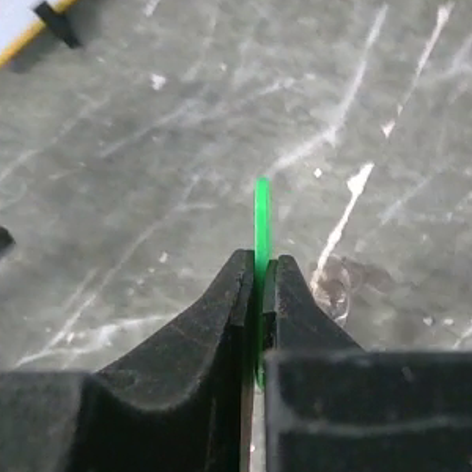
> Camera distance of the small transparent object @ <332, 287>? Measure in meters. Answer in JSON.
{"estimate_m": 0.353}
